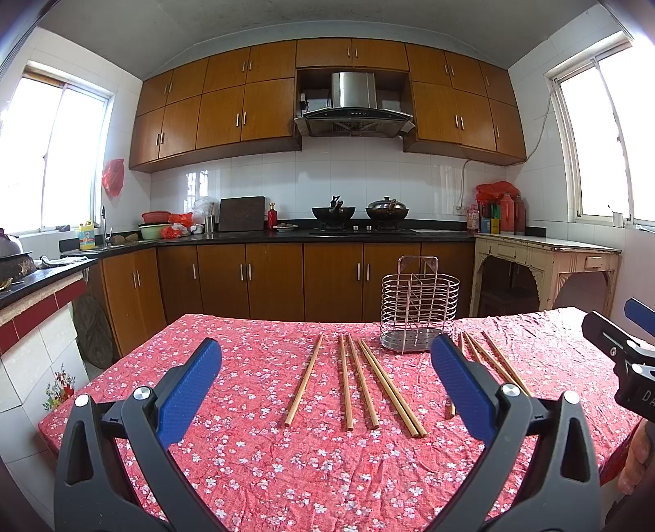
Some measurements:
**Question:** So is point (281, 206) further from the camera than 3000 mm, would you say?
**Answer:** No

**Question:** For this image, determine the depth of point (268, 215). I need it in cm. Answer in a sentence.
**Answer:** The range from the camera to point (268, 215) is 202.2 cm.

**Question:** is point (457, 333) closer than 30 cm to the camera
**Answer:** No

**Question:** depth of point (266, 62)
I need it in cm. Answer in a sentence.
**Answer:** The estimated depth of point (266, 62) from the camera is 151.2 cm.

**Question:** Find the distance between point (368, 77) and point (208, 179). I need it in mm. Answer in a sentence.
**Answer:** A string stretched from point (368, 77) to point (208, 179) would measure 1663 mm.

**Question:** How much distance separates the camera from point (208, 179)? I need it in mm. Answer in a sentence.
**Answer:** The estimated depth of point (208, 179) from the camera is 2072 mm.

